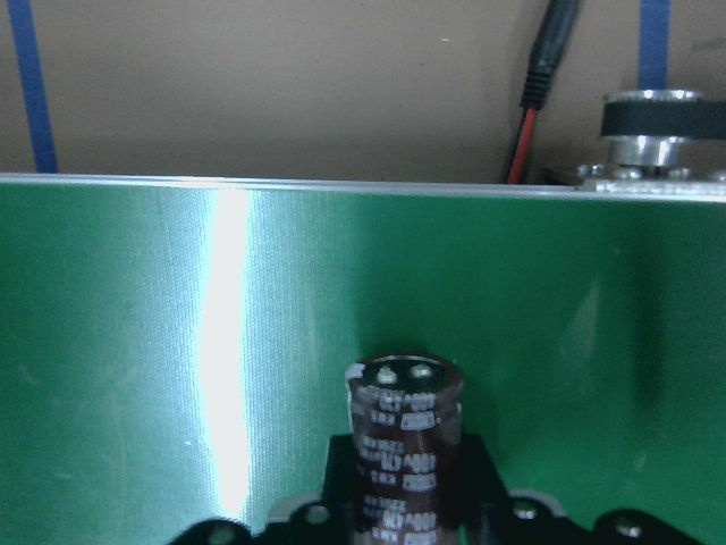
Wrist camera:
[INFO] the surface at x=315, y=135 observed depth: 0.209 m.
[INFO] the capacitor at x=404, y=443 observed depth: 0.131 m.
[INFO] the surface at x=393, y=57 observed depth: 0.199 m.
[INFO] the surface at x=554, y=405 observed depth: 0.152 m.
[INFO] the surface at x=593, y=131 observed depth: 0.198 m.
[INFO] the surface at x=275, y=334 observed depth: 0.157 m.
